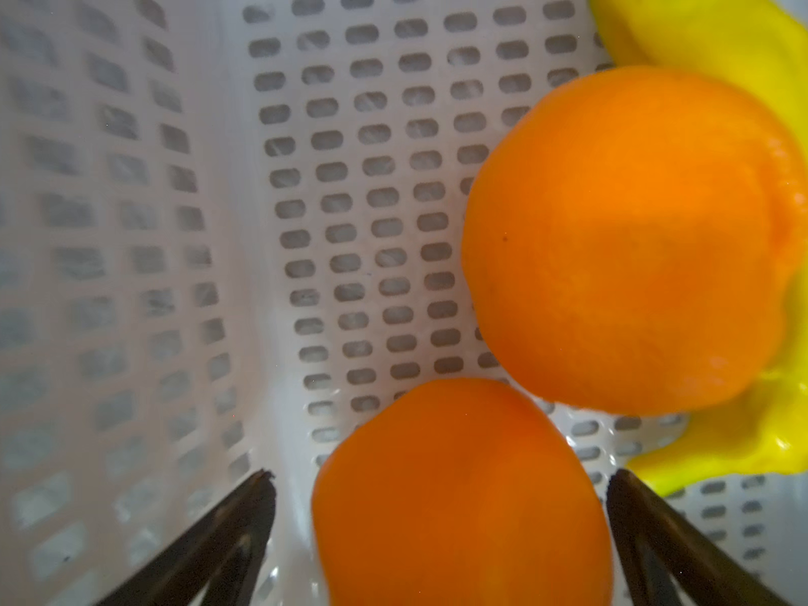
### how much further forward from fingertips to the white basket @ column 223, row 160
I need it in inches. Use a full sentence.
To be level with the white basket @ column 223, row 160, the gripper must still advance 1.9 in.

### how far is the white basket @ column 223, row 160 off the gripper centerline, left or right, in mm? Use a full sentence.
The sideways correction needed to align the end effector with the white basket @ column 223, row 160 is 68 mm left.

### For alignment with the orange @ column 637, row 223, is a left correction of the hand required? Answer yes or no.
No

